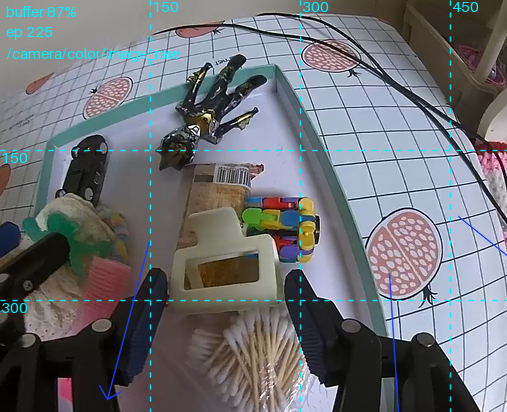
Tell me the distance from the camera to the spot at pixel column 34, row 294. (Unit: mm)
around 126mm

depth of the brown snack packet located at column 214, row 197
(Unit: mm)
around 162mm

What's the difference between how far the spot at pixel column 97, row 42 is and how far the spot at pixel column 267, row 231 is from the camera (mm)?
around 207mm

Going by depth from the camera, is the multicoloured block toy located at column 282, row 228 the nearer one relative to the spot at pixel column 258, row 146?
yes

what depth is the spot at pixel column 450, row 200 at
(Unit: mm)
around 177mm

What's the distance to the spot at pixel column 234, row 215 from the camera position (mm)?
around 124mm

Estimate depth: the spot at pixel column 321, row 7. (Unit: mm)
around 341mm

